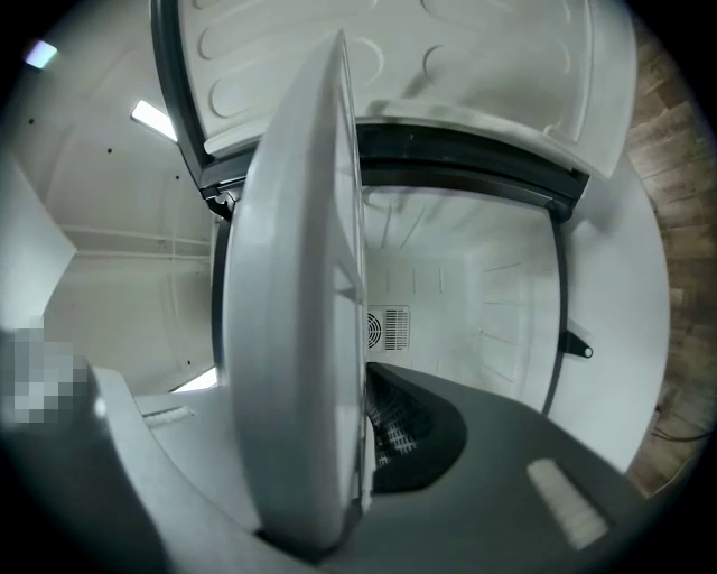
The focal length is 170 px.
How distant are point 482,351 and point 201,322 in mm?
3061

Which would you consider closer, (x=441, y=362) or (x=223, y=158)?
(x=223, y=158)

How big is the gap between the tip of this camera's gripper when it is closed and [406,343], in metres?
0.29

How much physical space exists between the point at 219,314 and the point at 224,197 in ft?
0.46

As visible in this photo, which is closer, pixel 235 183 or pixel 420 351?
pixel 235 183

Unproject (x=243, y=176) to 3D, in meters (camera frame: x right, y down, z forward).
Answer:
(-0.112, -0.105, 0.132)

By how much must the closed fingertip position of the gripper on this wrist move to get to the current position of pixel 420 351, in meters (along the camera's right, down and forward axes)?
(0.150, 0.101, 0.247)

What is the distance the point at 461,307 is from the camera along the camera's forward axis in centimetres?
35.3

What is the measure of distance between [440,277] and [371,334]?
20.0 cm

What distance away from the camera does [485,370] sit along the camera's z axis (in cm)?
30.5

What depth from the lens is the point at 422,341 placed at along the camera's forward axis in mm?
355

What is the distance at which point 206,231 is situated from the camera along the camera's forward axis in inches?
82.08

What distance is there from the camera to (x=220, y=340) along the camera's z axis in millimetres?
166

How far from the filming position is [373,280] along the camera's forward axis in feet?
1.20

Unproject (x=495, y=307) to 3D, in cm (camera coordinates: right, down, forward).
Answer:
(29.0, 5.2, 29.6)

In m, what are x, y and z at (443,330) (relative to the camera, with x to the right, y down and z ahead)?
(0.195, 0.107, 0.354)

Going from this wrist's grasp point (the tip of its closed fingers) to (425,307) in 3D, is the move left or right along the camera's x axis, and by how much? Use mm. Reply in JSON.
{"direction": "right", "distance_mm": 157}

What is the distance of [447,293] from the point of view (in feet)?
1.17

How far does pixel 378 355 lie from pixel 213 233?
2441 mm

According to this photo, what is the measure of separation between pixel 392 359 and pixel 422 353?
70 millimetres

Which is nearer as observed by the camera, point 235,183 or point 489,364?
point 235,183

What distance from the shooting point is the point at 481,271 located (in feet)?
1.07

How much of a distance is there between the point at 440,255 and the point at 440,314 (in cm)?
13.4

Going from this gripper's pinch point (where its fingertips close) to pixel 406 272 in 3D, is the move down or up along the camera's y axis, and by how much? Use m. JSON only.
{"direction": "up", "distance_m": 0.075}

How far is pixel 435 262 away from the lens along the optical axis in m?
0.36
